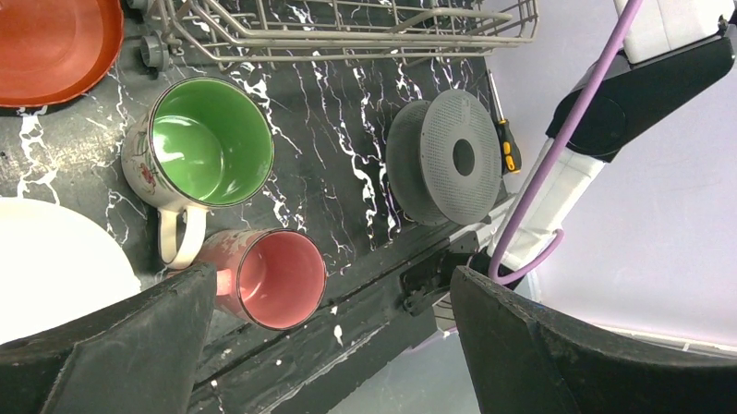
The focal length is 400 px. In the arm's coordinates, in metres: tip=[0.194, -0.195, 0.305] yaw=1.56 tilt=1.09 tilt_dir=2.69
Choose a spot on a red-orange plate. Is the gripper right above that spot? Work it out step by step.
Red-orange plate: at (28, 47)
Where the gripper would land: (140, 256)
Gap right in the picture ≈ -0.091 m
Gap up in the picture ≈ 0.173 m
Picture right, in the arm's axes = (cos(yaw), sin(yaw)) = (cos(1.56), sin(1.56)) = (0.011, 1.000)
Picture up, in the arm's axes = (-sin(yaw), cos(yaw)) = (-1.000, 0.011)
Move = gap right × picture right + gap up × picture up = -0.091 × (0.011, 1.000) + 0.173 × (-1.000, 0.011) = (-0.174, -0.089) m
Goal = tip + move = (0.194, -0.195) + (-0.174, -0.089) = (0.020, -0.284) m
Distance to move = √((-0.174)² + (-0.089)²) = 0.195 m
Lined up (within 0.02 m)? 0.195 ≥ 0.02, so no
